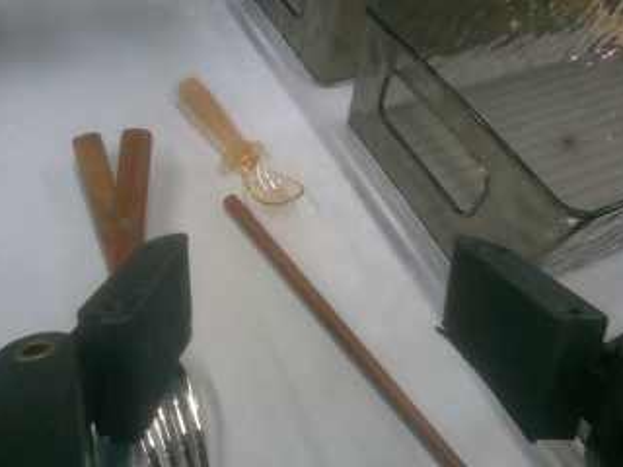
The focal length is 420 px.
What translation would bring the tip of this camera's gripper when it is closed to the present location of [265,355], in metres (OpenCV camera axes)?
(-0.021, 0.049, 0.079)

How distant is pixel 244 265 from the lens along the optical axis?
0.710 feet

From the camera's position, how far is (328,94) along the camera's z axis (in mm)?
301

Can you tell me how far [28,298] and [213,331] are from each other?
3.62 inches

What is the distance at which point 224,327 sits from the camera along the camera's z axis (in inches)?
7.74

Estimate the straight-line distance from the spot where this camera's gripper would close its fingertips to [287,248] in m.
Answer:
0.113

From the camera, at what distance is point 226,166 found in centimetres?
25.1

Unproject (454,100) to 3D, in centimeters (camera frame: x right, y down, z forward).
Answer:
(6.1, -5.7, 18.6)

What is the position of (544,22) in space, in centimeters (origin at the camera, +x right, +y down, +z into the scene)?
(15.8, -14.4, 29.9)

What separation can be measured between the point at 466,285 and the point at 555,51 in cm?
31.7

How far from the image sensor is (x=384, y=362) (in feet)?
0.640

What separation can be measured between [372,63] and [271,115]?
3.12 inches

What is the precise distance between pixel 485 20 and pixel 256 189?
0.180m

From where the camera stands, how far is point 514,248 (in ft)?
0.602

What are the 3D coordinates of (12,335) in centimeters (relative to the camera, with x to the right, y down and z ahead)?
(-13.7, 4.7, 18.3)

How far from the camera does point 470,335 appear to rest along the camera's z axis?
0.093 metres

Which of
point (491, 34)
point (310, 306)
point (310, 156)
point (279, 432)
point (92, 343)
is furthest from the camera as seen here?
point (491, 34)

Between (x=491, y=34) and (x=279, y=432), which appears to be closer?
(x=279, y=432)

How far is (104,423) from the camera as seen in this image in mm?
67

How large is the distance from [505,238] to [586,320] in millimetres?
124

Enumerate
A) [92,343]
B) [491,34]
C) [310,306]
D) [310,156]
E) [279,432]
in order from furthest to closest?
[491,34] → [310,156] → [310,306] → [279,432] → [92,343]

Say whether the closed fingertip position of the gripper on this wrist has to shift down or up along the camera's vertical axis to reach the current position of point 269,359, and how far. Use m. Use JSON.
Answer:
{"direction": "down", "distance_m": 0.050}

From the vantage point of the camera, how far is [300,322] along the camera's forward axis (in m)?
0.202

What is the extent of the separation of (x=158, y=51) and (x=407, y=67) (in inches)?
7.99

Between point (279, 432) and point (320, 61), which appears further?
point (320, 61)

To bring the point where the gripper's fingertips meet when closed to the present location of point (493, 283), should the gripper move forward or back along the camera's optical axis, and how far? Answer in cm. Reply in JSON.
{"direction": "back", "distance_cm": 2.7}
